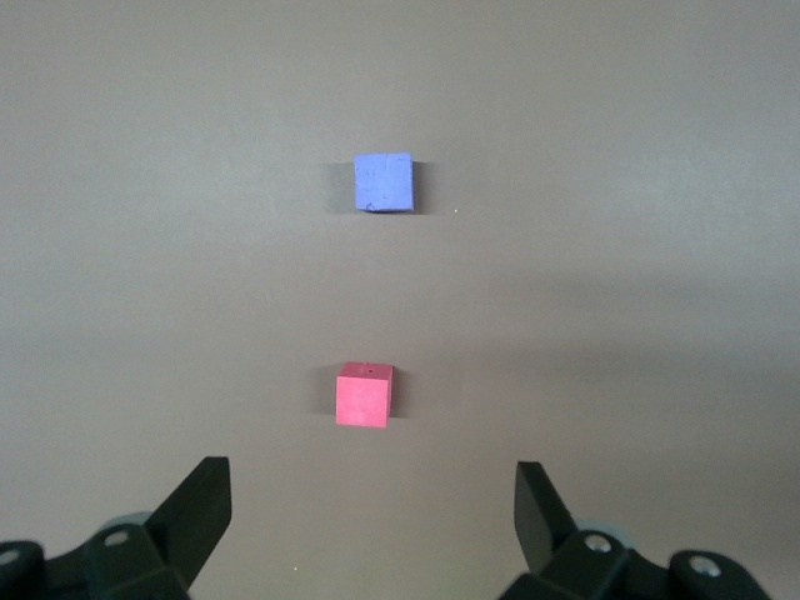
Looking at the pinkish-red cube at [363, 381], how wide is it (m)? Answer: ~0.06 meters
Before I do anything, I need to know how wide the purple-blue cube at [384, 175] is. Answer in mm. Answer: ~61 millimeters
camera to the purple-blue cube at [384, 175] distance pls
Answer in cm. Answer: ~52 centimeters
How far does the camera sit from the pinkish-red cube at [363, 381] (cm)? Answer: ~56 centimeters
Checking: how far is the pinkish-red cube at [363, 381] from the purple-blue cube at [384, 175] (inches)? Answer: ~9 inches
